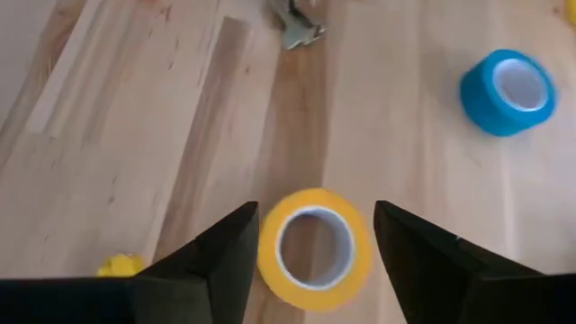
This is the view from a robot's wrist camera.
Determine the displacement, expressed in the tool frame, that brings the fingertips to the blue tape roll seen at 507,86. 14.2 centimeters right, 3.3 centimeters up, 11.8 centimeters forward.
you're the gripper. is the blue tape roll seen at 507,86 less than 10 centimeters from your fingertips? No.
